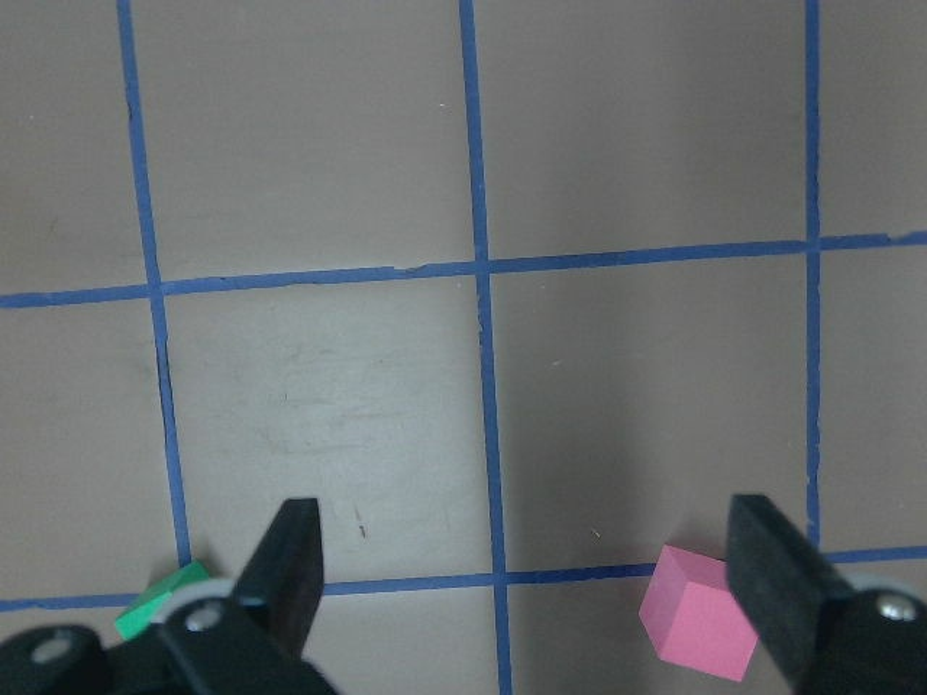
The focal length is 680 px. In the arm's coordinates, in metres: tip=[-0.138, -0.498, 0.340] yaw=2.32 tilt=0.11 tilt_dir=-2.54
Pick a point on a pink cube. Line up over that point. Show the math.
Pink cube: pixel (700, 630)
Where the gripper would land: (494, 355)
Gap right in the picture: about 0.135 m
Gap up in the picture: about -0.182 m
Picture right, in the arm's axes = (cos(yaw), sin(yaw)) = (cos(2.32), sin(2.32)) = (-0.681, 0.732)
Picture up, in the arm's axes = (-sin(yaw), cos(yaw)) = (-0.732, -0.681)
Move = gap right * picture right + gap up * picture up = 0.135 * (-0.681, 0.732) + (-0.182) * (-0.732, -0.681) = (0.041, 0.223) m
Goal = tip + move = (-0.138, -0.498) + (0.041, 0.223) = (-0.097, -0.275) m
Distance to move = sqrt(0.041^2 + 0.223^2) = 0.227 m
Lined up before moving (within 0.02 m)? 0.227 >= 0.02, so no
